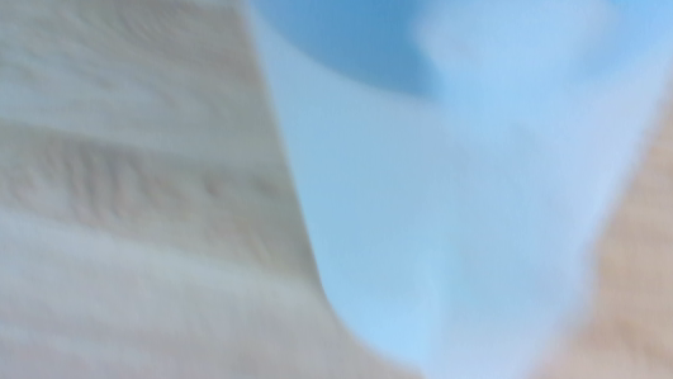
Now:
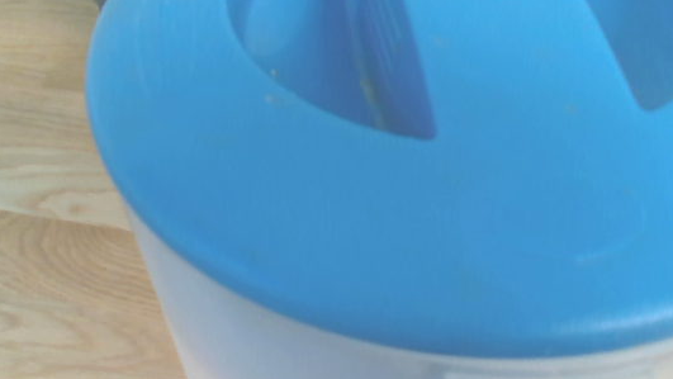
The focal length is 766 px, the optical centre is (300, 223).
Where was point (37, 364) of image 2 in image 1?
[128, 119]
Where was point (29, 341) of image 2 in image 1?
[120, 100]
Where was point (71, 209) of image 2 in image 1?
out of view
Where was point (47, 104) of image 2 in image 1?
out of view
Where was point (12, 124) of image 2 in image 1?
out of view
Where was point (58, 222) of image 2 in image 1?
out of view
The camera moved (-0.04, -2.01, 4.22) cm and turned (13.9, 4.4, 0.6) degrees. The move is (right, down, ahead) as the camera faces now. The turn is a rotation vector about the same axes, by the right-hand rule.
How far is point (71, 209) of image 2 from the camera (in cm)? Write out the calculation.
In image 1: out of view, so can't triangulate
Depth by eye ≈ 41.2 cm
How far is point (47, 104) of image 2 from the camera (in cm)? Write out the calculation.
In image 1: out of view, so can't triangulate
Depth by eye ≈ 46.3 cm
